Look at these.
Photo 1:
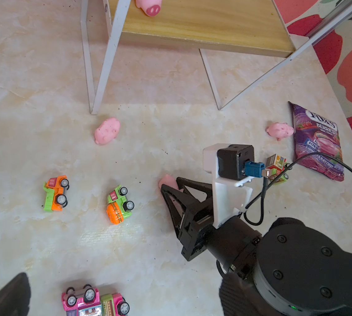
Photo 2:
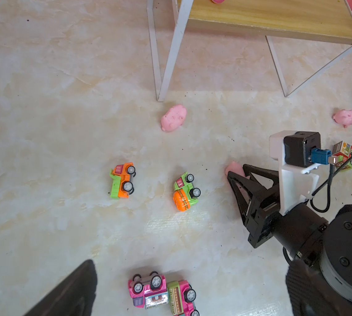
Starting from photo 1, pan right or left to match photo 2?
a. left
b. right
a
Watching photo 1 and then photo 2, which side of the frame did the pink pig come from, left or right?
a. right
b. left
b
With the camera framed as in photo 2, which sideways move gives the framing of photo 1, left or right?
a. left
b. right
b
